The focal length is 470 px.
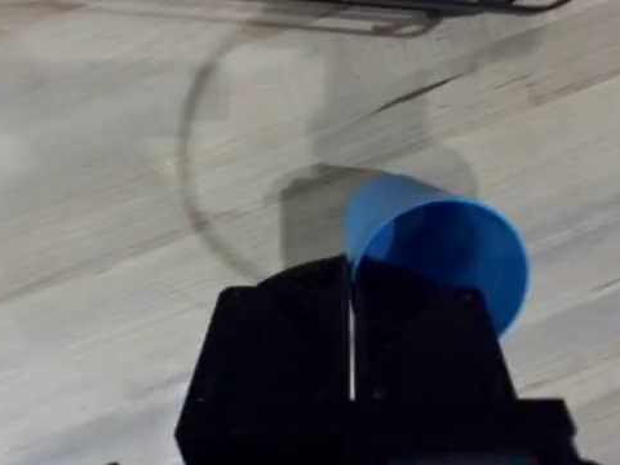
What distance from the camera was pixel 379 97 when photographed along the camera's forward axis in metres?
0.281

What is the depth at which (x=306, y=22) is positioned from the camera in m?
0.269

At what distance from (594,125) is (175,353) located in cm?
30.9

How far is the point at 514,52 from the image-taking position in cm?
27.9

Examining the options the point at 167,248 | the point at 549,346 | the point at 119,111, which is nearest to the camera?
the point at 119,111

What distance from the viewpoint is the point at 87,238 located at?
0.292 metres

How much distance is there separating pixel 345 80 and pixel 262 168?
0.072m

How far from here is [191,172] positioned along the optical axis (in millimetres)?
286

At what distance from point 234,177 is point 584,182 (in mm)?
228

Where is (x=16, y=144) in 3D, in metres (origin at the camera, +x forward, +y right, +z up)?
(0.277, -0.164, 0.050)

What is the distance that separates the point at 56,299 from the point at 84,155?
90mm

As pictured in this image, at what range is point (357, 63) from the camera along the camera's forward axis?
0.905 ft

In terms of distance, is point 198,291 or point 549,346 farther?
point 549,346

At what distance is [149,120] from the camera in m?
0.278

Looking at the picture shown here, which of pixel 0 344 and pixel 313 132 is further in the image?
pixel 0 344

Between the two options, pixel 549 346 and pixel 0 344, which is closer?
pixel 0 344

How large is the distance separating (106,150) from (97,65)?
0.047 meters

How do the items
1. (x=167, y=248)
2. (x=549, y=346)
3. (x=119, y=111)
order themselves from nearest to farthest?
(x=119, y=111) < (x=167, y=248) < (x=549, y=346)

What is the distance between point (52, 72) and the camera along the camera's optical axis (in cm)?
26.9

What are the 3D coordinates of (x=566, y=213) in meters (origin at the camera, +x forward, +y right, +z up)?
(0.306, 0.172, 0.013)

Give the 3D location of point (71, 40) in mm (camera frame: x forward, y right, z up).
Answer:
(265, -129, 104)

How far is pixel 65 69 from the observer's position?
269mm

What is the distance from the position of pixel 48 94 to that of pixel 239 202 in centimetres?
11.8
